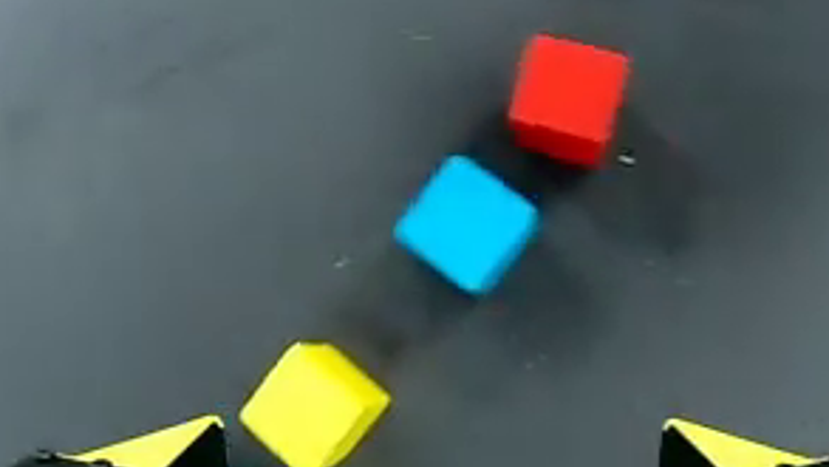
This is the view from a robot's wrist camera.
Prompt: Judging by the image, how wide do you think the blue cube at [465, 225] is? Roughly is fine.
Response: In reality, the blue cube at [465, 225] is 0.03 m wide.

Prompt: How far does the camera sit from the blue cube at [465, 225]? Roughly is fine.
Response: The distance between the lens and the blue cube at [465, 225] is 0.17 m.

Prompt: Distance of the red cube at [567, 83] from the lens? Roughly is fine.
Response: From where the picture was taken, the red cube at [567, 83] is about 0.17 m away.

Prompt: What is the Euclidean distance between the red cube at [567, 83] and the blue cube at [465, 225]? Roughly is fine.
Response: Between the red cube at [567, 83] and the blue cube at [465, 225], the distance is 0.05 m.

